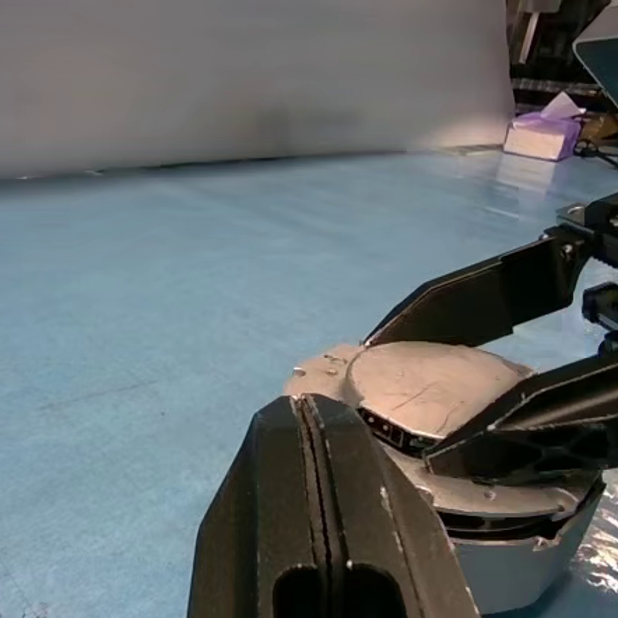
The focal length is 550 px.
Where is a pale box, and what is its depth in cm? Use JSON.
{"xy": [543, 134], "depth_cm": 85.5}
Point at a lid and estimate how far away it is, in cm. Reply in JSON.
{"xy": [429, 386], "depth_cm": 14.6}
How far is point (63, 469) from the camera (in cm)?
18.8
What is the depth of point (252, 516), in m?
0.068
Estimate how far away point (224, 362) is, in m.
0.260
